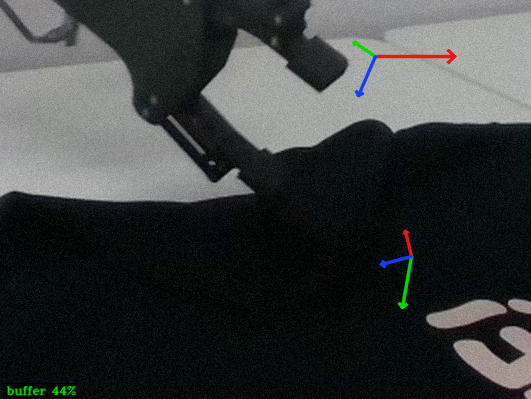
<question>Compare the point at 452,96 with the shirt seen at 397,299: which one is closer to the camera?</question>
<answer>the shirt seen at 397,299</answer>
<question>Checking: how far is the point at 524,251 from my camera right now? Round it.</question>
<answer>roughly 20 in</answer>
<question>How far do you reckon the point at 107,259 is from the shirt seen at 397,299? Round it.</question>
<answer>roughly 5 in</answer>
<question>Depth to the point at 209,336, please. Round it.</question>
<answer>roughly 17 in</answer>
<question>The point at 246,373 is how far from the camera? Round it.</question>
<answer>roughly 16 in</answer>
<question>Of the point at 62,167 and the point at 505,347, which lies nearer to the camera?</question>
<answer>the point at 505,347</answer>
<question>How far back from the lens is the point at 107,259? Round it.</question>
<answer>roughly 19 in</answer>
